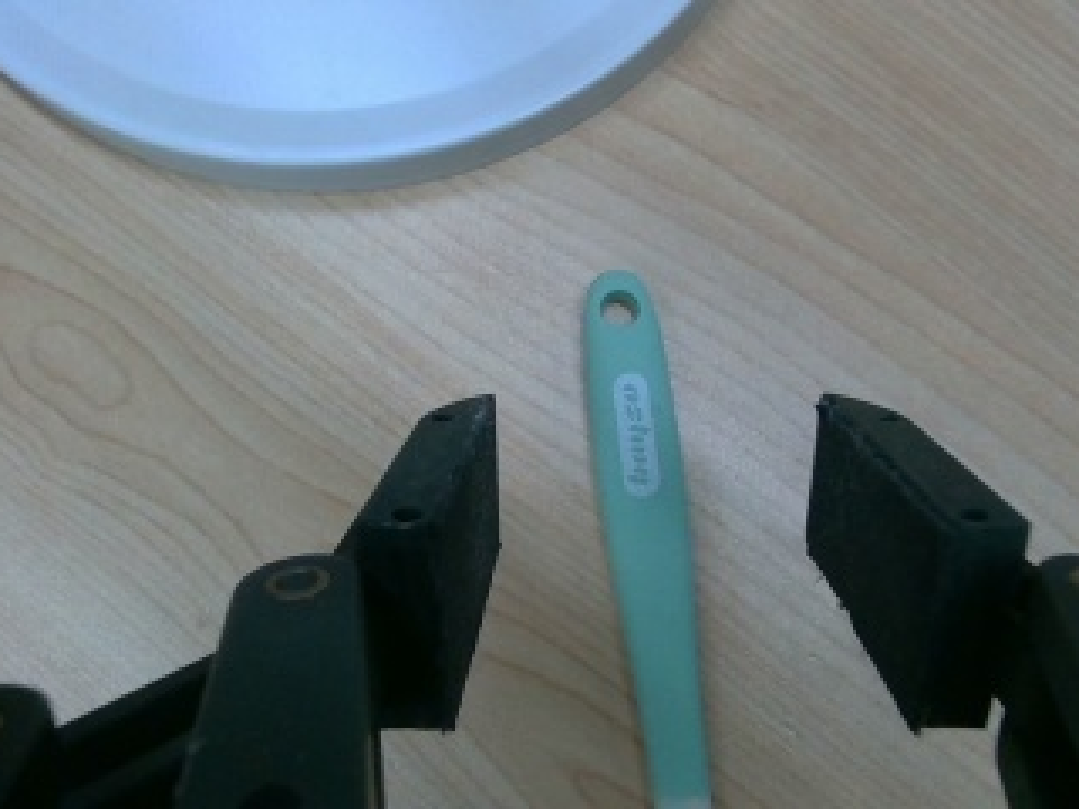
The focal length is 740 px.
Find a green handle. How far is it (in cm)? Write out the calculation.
Location: (645, 507)
Edge pixels: (605, 546), (688, 535)
Apparent size = √((688 - 605)² + (546 - 535)²) = 84 px
Actual size ≈ 1.7 cm
Depth = focal length × actual size / apparent size = 740 × 1.7 / 84 = 15.0 cm
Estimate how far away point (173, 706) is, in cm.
6.5
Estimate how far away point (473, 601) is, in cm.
8.9
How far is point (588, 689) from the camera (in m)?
0.149
